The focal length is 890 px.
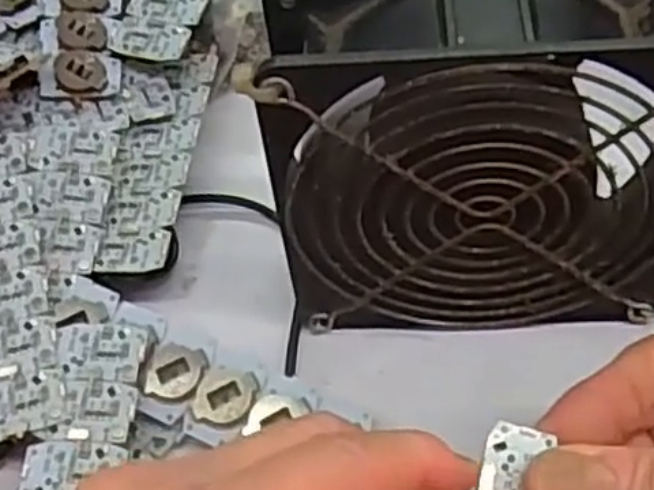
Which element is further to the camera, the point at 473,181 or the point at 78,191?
the point at 78,191

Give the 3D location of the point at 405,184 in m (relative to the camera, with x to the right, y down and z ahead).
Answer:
(0.022, -0.017, 0.245)

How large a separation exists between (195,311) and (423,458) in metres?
0.139

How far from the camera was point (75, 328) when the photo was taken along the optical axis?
0.280m

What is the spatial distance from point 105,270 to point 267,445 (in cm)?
13.1

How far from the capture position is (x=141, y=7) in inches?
13.65

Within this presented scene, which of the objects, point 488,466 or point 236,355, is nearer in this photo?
point 488,466

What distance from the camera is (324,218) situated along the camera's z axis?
0.833ft

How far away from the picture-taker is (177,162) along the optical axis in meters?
0.325

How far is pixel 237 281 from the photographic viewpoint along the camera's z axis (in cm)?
32.2

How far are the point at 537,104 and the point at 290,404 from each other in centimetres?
11.8

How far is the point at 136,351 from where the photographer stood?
273mm

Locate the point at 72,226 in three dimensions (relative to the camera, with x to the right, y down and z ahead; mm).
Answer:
(-85, -6, 303)

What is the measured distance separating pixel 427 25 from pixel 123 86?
15.4 centimetres

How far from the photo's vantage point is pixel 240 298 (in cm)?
31.8

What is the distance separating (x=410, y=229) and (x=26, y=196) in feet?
0.438

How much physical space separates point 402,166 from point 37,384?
0.128 m

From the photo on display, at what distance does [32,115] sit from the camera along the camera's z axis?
329 millimetres

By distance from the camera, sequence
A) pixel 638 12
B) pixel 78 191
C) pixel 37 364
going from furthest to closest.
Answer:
1. pixel 78 191
2. pixel 37 364
3. pixel 638 12

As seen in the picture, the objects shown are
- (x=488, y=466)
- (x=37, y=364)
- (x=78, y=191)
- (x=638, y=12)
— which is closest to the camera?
(x=488, y=466)

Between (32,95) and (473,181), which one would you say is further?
(32,95)

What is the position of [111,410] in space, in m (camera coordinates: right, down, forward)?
(-0.064, 0.049, 0.267)

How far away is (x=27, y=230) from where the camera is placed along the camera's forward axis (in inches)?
11.70
